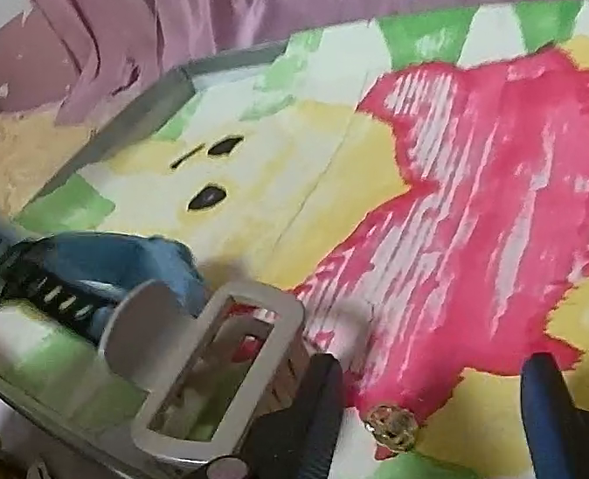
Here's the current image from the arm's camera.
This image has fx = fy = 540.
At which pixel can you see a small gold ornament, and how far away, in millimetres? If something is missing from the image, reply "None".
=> 390,426, 139 millimetres
